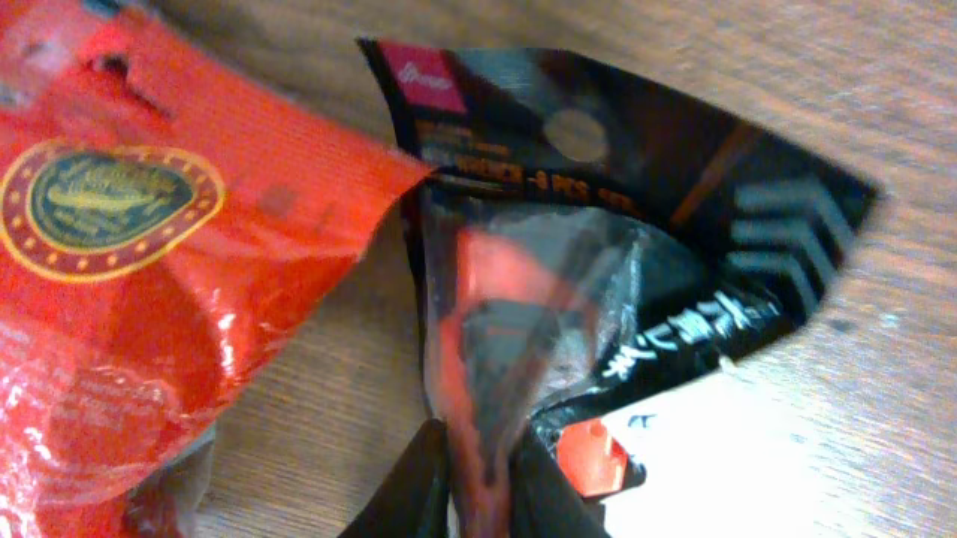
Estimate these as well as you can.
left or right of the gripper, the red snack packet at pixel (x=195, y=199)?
Left
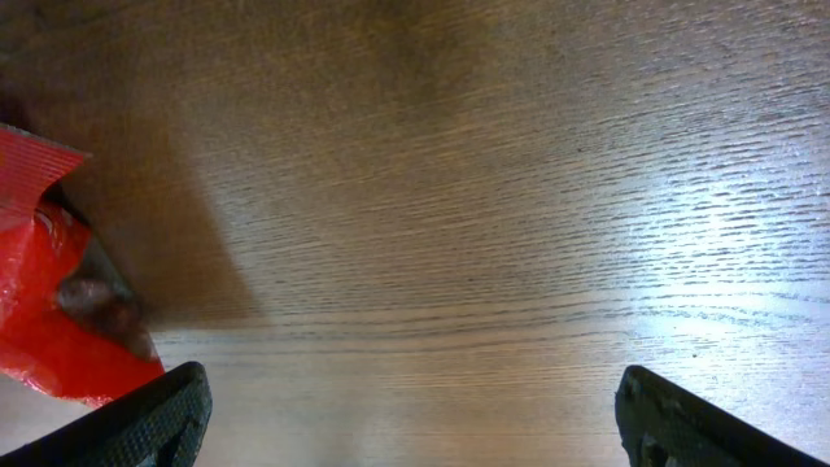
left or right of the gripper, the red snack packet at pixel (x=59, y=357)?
Left
